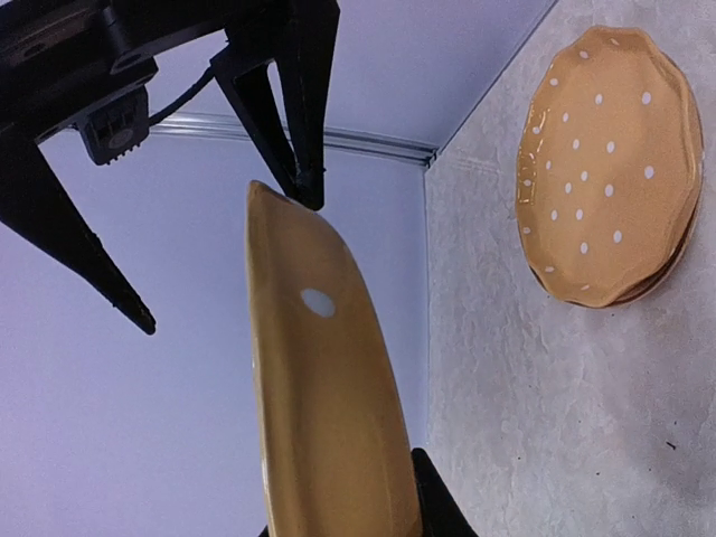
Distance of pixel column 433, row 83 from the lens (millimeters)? 541
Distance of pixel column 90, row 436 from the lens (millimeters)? 460
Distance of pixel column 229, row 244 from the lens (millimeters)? 593
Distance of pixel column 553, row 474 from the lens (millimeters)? 275
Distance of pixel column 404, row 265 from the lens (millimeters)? 648
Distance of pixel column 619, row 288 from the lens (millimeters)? 192
